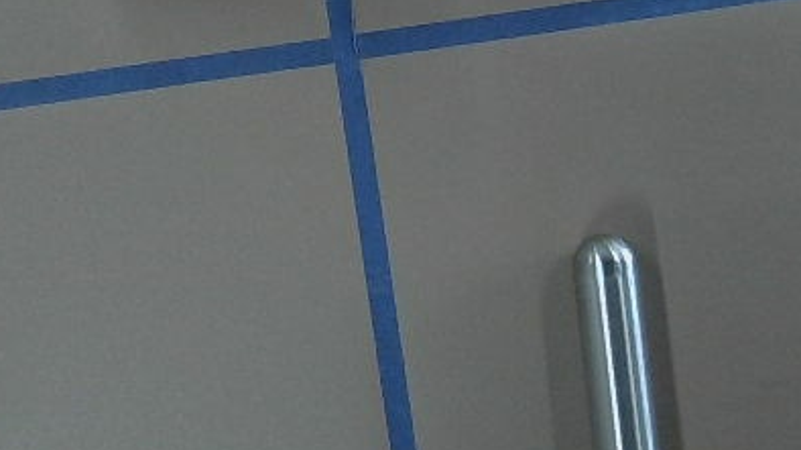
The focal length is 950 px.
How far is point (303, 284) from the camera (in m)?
0.360
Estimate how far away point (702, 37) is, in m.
0.363
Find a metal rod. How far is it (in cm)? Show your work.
Position in the image: (606, 271)
Edge pixels: (593, 411), (655, 403)
Apparent size = sqrt((655 - 593)^2 + (411 - 403)^2) = 63 px
Physical size ≈ 2.4 cm
Distance from the camera = focal length * physical size / apparent size = 950 * 2.4 / 63 = 36.2 cm
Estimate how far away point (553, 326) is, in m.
0.364
